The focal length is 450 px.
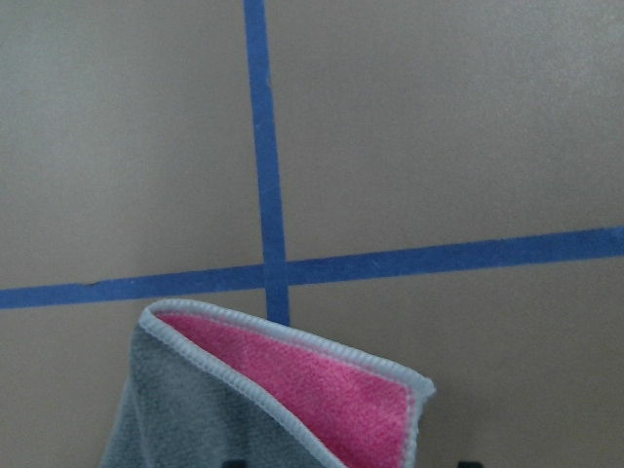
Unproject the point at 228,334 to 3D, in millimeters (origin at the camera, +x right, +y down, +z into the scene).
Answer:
(-32, 39, 172)

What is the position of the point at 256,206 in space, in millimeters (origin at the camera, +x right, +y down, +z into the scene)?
(-24, -11, 194)

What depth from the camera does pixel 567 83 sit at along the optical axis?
0.536 ft

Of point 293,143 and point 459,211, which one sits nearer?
point 459,211

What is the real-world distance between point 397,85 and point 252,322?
111 mm

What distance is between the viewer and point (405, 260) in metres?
0.173

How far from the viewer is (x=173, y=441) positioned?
0.579ft

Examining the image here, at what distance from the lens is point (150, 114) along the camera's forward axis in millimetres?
217

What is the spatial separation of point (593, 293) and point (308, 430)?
109 millimetres

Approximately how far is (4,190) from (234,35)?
5.89 inches

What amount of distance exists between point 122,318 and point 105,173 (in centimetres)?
7.1

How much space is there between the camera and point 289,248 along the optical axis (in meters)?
0.188

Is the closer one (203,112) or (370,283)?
(370,283)

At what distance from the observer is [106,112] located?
0.739ft

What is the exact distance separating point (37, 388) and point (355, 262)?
168mm

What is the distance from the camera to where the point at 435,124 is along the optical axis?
0.176m

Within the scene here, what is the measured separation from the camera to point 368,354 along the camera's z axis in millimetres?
161

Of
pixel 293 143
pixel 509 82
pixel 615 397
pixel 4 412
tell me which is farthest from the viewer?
pixel 4 412

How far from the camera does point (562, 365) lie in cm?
15.4

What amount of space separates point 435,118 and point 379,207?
0.041 meters

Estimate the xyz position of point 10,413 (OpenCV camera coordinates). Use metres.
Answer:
(-0.149, 0.090, 0.221)

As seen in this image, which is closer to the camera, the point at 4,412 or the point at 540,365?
the point at 540,365

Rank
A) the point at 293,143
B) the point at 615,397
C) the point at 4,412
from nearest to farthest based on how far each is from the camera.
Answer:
1. the point at 615,397
2. the point at 293,143
3. the point at 4,412
